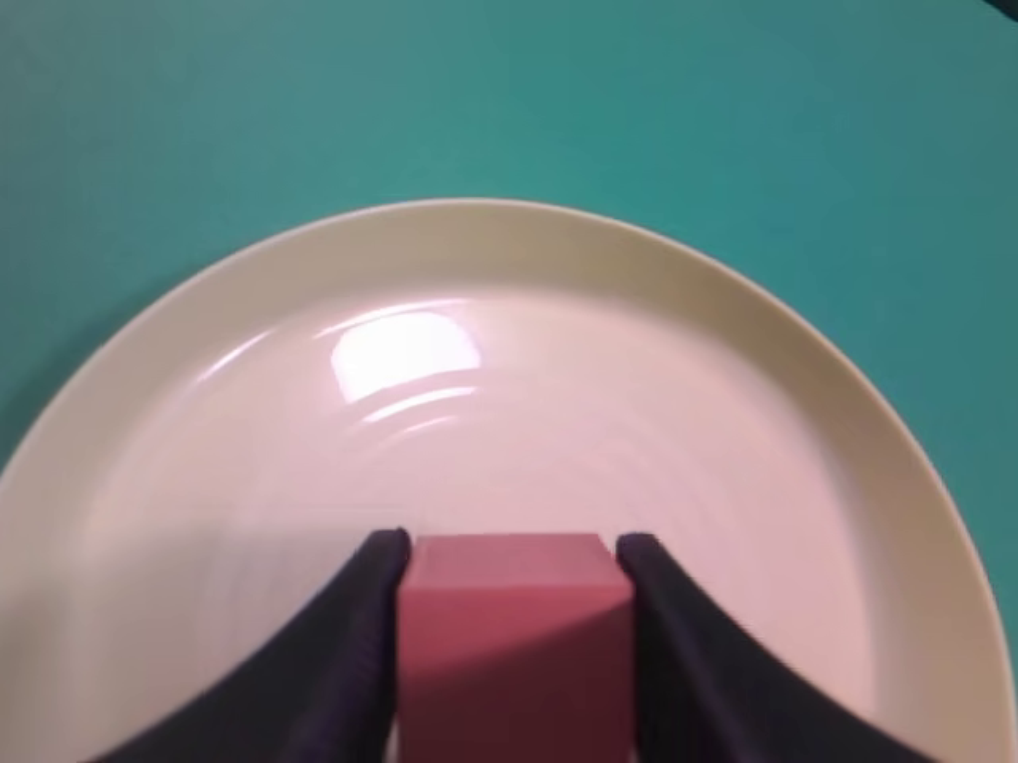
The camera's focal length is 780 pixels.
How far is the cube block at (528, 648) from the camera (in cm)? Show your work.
Actual size: about 2.8 cm
Opposite edges: (396, 648), (632, 648)
Apparent size = 632 - 396 = 236 px
Distance = focal length * actual size / apparent size = 780 * 2.8 / 236 = 9.3 cm
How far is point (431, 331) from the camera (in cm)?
18.8
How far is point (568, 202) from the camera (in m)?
0.23
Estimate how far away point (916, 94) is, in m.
0.28
